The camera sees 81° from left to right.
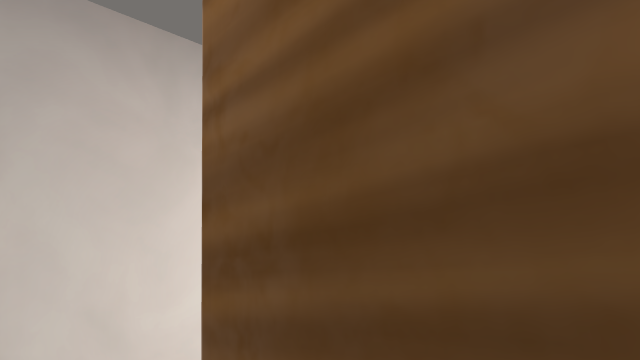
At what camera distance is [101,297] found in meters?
0.835

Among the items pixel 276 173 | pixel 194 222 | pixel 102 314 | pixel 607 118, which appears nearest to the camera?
pixel 607 118

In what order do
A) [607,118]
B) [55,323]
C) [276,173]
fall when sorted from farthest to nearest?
[55,323] > [276,173] > [607,118]

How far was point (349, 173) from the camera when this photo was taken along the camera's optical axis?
14.8 centimetres

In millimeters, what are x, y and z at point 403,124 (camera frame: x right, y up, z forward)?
(30, 20, 133)

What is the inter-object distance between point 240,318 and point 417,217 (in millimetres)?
111

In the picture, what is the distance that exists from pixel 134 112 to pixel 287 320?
953 mm

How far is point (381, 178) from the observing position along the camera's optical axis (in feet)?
0.451

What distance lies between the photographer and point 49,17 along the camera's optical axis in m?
0.865

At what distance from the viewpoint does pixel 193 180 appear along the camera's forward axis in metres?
1.047

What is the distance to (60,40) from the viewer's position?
87.3 cm

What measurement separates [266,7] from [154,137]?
2.913ft

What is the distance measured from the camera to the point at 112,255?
0.867 m

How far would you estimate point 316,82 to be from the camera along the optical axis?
0.168m

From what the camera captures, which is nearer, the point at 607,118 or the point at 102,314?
the point at 607,118

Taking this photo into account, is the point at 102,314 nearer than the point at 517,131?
No

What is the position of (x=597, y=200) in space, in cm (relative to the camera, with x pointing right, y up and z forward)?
(6.8, -0.5, 9.2)

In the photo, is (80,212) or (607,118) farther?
(80,212)

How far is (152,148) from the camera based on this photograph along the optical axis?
3.218ft

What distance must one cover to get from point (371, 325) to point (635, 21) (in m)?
0.115

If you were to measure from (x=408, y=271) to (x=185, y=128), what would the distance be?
1034mm

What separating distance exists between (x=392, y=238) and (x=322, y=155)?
49mm

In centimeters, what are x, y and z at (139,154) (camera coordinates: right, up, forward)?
(-45.8, 6.5, 95.4)
